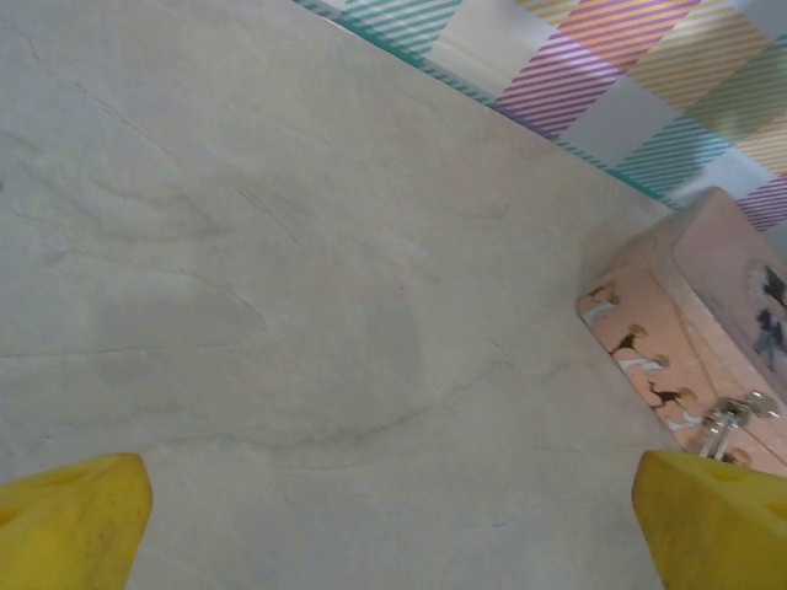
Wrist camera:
### If the robot's rightward approach in the camera view was meant to end in line with the metal hasp, which error did it make, stopped short or overshot?
stopped short

### If you stood in front of the camera looking at it, would the pink tin at 686,310 be on your right?
no

### Gripper shoves the metal hasp sideways, camera view: which way does it go, left or right?
right

### If you stood beside the camera facing the same way as the lens, which side is the pink tin at 686,310 on, left or right?
right

